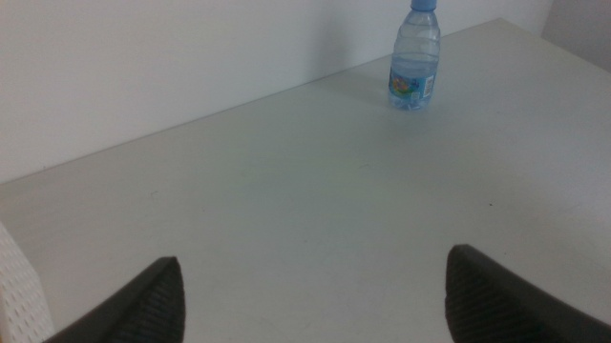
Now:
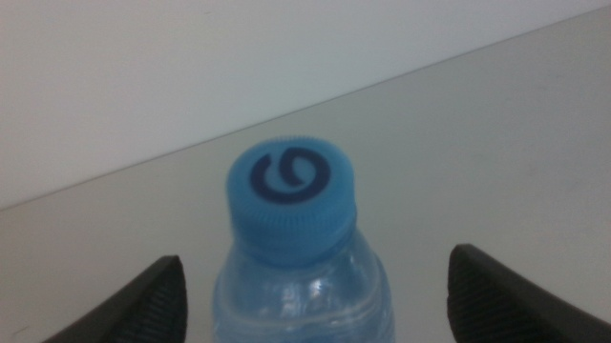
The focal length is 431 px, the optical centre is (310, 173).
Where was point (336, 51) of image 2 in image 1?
[306, 57]
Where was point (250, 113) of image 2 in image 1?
[257, 94]
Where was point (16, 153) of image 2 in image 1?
[136, 119]
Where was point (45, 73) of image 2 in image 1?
[155, 77]
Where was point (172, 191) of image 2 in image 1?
[217, 138]
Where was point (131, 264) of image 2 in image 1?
[202, 172]
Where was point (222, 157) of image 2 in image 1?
[242, 120]
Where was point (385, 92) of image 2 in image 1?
[337, 80]
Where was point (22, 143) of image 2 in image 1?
[140, 113]
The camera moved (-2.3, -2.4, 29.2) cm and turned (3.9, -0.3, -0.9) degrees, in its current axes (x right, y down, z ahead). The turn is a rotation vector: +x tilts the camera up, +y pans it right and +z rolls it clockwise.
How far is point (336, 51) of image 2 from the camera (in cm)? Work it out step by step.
Match in image 1: (306, 57)
Lens distortion: small
With the camera's turn undone = (306, 57) rotated by (-3.9, 0.3, 0.9) degrees = (310, 88)
Disparity in y = 88 - 51 = 37 px
Pixels from centre = 88 - 173 = -85 px
Depth = (focal length · move down - pixels from centre · move ahead) / disparity = (431 · (-2.4) - (-85) · 29.2) / 37 = (-1034.4 - (-2482)) / 37 = 1447.6 / 37 = 39.1 cm
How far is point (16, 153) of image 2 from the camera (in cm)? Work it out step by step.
Match in image 1: (136, 119)
Lens distortion: small
With the camera's turn undone = (136, 119) rotated by (-3.9, 0.3, 0.9) degrees = (140, 146)
Disparity in x = 140 - 16 = 124 px
Pixels from centre = 140 - 310 = -170 px
Depth = (focal length · move right - pixels from centre · move ahead) / disparity = (431 · (-2.3) - (-170) · 29.2) / 124 = (-991.3 - (-4964)) / 124 = 3972.7 / 124 = 32.0 cm
